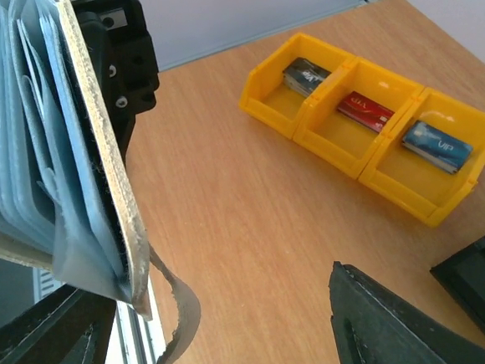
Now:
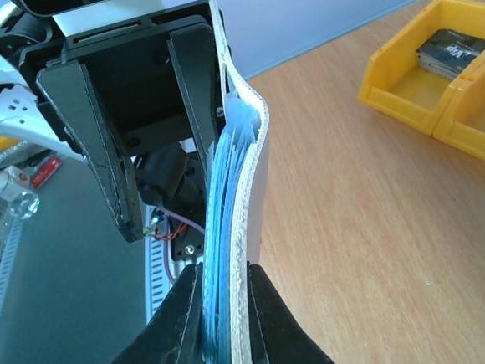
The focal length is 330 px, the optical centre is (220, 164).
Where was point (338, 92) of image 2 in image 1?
[222, 99]
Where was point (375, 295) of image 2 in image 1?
[250, 266]
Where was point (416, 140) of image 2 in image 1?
[281, 143]
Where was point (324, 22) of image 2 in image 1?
[211, 35]
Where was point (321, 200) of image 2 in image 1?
[208, 191]
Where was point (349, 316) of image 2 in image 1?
[230, 285]
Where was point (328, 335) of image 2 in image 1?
[214, 302]
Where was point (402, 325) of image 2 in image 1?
[269, 286]
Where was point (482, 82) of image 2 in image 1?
[324, 101]
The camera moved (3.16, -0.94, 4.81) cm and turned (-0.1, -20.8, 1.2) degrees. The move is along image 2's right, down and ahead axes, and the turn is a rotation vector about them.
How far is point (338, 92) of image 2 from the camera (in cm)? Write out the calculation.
In image 1: (222, 99)
Lens distortion: small
Without the rotation = (222, 99) rotated by (0.1, 20.8, -1.2) degrees = (346, 92)
Parallax in x = 346 − 338 = 8 px, too small to triangulate
Depth by eye ≈ 55.5 cm
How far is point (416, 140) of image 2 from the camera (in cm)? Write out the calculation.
In image 1: (281, 143)
Lens distortion: small
Without the rotation = (281, 143) rotated by (0.1, 20.8, -1.2) degrees = (420, 136)
Parallax in x = 420 − 416 = 4 px, too small to triangulate
Depth by eye ≈ 45.2 cm
